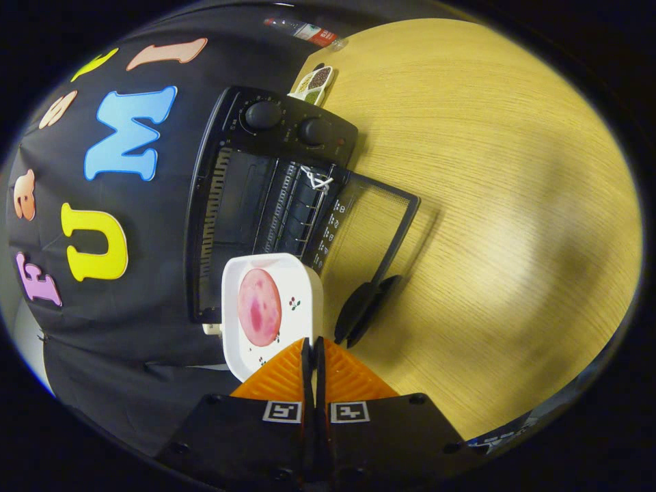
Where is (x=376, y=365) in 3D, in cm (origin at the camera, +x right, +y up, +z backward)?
(6.0, -16.1, -22.6)

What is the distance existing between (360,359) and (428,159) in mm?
274

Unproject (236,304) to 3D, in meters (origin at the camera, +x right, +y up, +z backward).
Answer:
(-0.104, -0.076, -0.232)

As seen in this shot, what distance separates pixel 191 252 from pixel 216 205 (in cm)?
7.1

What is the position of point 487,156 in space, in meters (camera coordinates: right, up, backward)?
(0.140, 0.091, -0.144)

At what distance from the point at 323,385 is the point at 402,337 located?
0.151m

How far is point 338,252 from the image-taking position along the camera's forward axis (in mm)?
291

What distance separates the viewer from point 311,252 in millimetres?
295

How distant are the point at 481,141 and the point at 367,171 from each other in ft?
0.481

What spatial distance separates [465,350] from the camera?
15.2 centimetres

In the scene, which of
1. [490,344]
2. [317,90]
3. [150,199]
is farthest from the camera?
[150,199]

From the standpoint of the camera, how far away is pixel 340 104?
0.976ft

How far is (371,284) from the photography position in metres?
0.200

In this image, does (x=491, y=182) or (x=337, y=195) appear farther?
(x=337, y=195)

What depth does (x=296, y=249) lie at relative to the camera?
1.085ft

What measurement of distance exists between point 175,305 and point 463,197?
95.7 centimetres

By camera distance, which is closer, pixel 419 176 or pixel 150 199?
pixel 419 176

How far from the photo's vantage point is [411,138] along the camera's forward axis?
208 millimetres

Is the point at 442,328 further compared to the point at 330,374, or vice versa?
the point at 442,328

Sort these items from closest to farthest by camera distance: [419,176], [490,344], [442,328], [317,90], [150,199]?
[490,344] < [442,328] < [419,176] < [317,90] < [150,199]

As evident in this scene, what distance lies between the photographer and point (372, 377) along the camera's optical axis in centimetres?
8.9

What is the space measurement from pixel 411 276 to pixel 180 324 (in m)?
0.960

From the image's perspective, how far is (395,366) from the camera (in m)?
0.206
